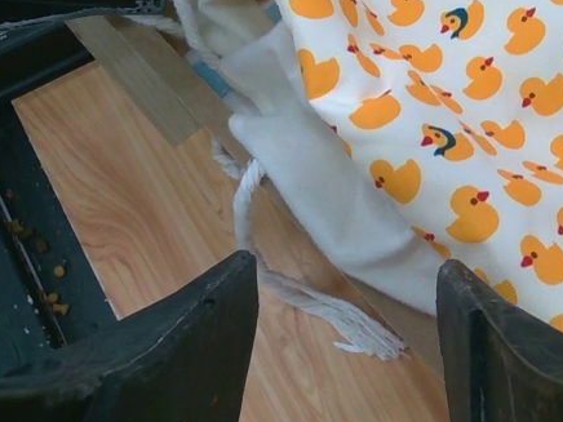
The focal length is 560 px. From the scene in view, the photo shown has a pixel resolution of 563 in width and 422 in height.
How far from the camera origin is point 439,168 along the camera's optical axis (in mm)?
151

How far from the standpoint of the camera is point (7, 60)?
0.36 metres

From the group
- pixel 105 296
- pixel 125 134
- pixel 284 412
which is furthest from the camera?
pixel 125 134

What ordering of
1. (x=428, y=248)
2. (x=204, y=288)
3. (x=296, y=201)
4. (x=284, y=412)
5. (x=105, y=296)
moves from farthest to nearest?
(x=105, y=296)
(x=284, y=412)
(x=296, y=201)
(x=428, y=248)
(x=204, y=288)

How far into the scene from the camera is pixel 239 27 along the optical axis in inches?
8.29

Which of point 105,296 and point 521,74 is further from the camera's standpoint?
point 105,296

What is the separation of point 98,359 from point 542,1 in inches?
6.94

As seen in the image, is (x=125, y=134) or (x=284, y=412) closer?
(x=284, y=412)

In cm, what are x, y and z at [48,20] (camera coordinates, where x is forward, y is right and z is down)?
(21.6, -8.4, -7.0)

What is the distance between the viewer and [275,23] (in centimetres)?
21.0

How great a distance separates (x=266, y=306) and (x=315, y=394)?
0.183 feet

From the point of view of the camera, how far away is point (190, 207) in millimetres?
348

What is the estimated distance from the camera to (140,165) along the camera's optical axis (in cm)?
36.3

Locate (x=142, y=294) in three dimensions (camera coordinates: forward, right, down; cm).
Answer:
(33.7, -7.8, 4.8)

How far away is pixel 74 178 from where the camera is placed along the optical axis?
0.37 meters

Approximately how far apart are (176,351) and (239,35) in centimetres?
15.0

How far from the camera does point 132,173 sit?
0.36 meters

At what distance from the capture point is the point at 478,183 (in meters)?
0.15

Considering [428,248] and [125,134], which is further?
[125,134]

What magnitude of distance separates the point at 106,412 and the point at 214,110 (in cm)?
17.2

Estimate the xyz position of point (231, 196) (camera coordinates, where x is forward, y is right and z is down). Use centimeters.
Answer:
(34.6, -2.8, -0.9)

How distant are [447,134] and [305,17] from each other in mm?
56
